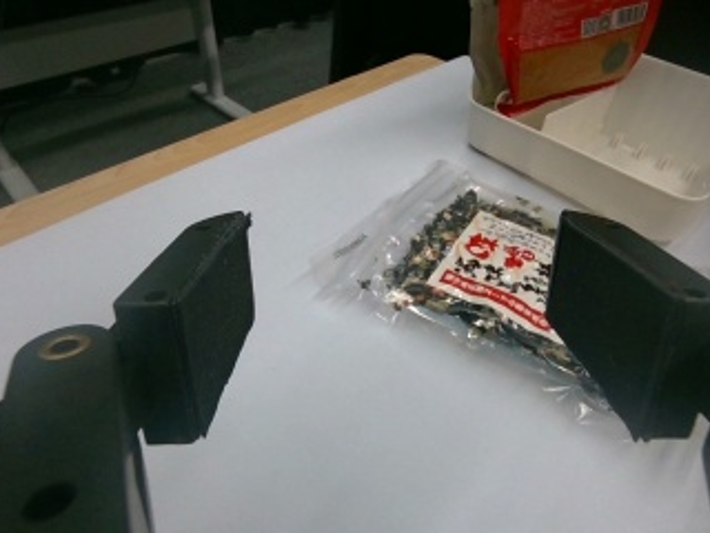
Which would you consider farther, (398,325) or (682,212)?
(682,212)

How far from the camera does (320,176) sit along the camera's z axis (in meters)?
0.433

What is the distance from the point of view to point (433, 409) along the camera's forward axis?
27.1 cm

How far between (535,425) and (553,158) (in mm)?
238

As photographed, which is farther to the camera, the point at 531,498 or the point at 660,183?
the point at 660,183

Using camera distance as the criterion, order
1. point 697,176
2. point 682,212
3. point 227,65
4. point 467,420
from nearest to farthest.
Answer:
point 467,420 < point 682,212 < point 697,176 < point 227,65

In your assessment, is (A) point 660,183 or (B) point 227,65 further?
(B) point 227,65

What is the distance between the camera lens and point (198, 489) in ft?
0.770

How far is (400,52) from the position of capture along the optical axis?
4.712 feet

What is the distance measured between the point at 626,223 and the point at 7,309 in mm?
454

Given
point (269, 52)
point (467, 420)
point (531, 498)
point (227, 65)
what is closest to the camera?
point (531, 498)

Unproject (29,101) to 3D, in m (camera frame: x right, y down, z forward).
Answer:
(-1.205, -0.614, 1.808)

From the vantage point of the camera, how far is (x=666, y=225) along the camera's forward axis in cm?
36.4

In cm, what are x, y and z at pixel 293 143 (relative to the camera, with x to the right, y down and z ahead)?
(-5.9, -12.0, 47.1)

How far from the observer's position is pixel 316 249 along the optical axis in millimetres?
363

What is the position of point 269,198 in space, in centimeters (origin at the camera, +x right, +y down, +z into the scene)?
(-7.1, -5.7, 40.6)

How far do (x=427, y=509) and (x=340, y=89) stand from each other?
0.504 meters

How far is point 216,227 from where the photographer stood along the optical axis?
99 millimetres

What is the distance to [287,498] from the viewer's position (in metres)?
0.233

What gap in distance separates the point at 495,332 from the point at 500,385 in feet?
0.104

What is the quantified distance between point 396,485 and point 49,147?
1.815m

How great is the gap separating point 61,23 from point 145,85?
57.7cm

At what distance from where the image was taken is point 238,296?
0.326 feet
